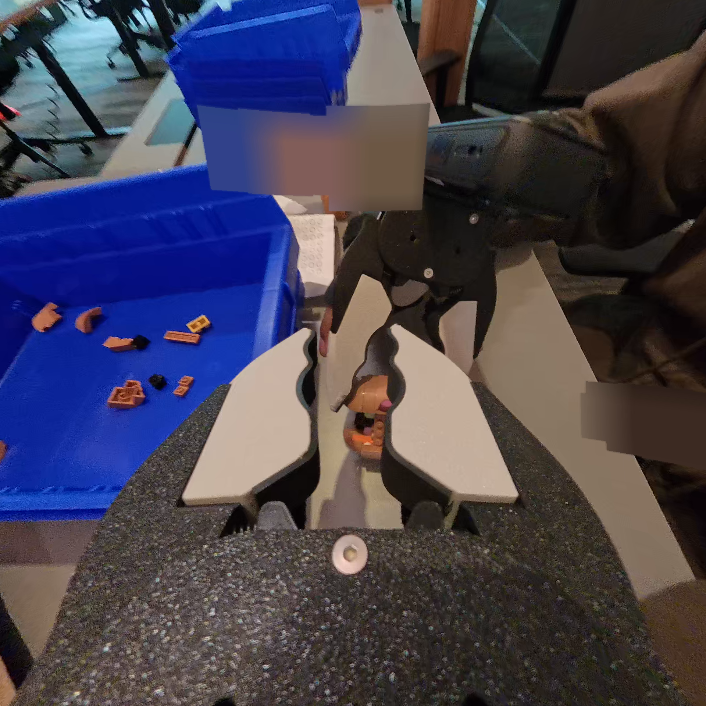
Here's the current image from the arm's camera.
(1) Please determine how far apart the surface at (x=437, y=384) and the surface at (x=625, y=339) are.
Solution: The surface at (x=625, y=339) lies at a distance from the surface at (x=437, y=384) of about 51.0 centimetres.
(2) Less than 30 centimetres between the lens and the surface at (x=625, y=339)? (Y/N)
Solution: N
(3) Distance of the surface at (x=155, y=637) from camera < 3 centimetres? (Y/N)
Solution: N
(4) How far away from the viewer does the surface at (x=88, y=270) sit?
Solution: The surface at (x=88, y=270) appears at a camera distance of 26.9 centimetres.
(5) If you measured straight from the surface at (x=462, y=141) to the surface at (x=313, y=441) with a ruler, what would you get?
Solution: The Euclidean distance from the surface at (x=462, y=141) to the surface at (x=313, y=441) measures 12.7 centimetres.
